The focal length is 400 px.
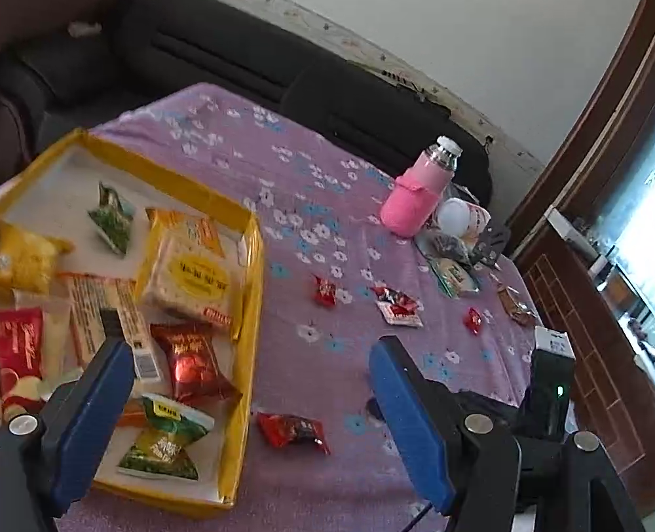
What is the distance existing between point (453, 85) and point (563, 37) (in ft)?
2.329

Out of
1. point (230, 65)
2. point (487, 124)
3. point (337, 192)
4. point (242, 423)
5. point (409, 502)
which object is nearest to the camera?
point (242, 423)

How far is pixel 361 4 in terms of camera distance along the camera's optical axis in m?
1.557

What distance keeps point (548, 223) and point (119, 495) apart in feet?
5.888

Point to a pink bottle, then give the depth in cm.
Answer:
(418, 200), 67.2 cm

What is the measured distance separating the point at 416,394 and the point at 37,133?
4.692 feet

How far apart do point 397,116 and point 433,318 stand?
4.282ft

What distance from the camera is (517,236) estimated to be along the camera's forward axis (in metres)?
1.850

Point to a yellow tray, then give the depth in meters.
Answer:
[253,304], 0.341 meters

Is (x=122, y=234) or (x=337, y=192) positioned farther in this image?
(x=337, y=192)

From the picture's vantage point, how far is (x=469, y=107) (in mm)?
1811

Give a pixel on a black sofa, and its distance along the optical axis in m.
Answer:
(205,55), 1.430 m

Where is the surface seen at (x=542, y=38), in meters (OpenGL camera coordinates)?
(1.140, 1.080, -1.592)

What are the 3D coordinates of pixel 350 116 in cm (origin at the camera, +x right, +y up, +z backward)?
(11.1, 61.3, -160.9)

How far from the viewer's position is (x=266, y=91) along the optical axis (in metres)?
1.520

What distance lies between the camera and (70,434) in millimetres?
66

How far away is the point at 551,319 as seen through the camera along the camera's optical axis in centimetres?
132.9

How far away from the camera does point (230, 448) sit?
0.242 meters

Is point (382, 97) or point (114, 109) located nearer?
point (114, 109)

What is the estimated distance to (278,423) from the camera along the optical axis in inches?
11.69
